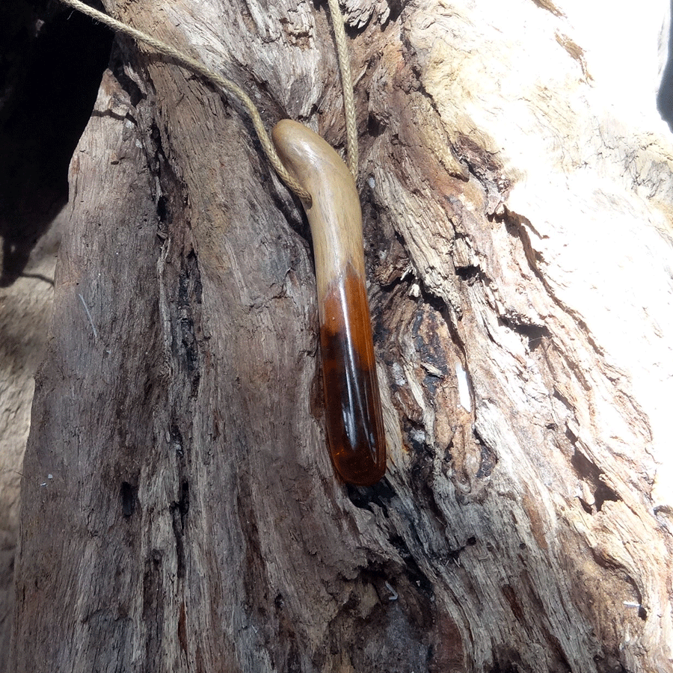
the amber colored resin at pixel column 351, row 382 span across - 11 millimetres
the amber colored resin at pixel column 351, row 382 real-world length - 44 millimetres
